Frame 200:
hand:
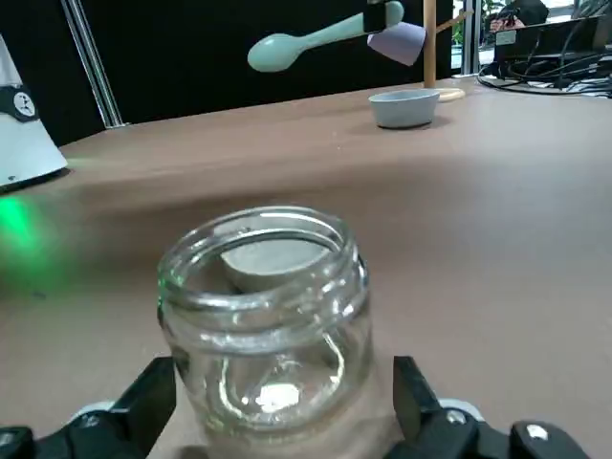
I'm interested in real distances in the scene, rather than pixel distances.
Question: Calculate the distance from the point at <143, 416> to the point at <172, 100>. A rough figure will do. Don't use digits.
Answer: one hundred twenty-three centimetres

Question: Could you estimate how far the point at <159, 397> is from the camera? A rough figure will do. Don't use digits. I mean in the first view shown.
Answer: twelve centimetres

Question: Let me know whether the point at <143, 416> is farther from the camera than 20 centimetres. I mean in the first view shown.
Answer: no

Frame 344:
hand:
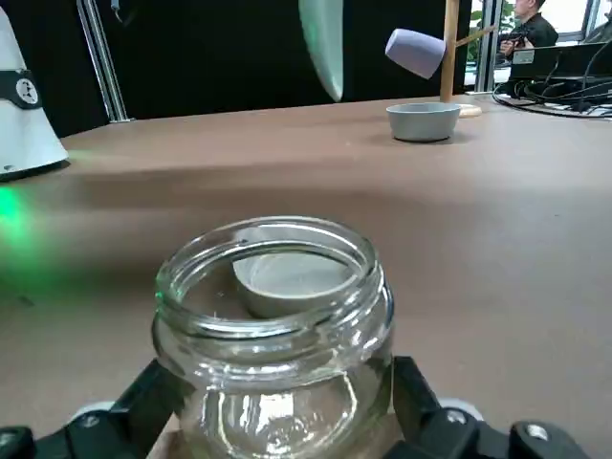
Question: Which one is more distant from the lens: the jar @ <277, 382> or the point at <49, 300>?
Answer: the point at <49, 300>

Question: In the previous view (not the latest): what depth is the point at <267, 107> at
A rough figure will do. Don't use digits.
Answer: one hundred twelve centimetres

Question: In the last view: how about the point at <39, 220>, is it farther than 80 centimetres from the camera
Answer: no

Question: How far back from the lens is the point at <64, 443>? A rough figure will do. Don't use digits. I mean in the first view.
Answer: nine centimetres

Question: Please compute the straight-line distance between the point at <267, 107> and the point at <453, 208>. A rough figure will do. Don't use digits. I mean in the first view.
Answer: ninety-two centimetres

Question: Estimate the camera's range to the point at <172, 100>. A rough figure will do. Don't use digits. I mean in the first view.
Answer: one hundred eighteen centimetres

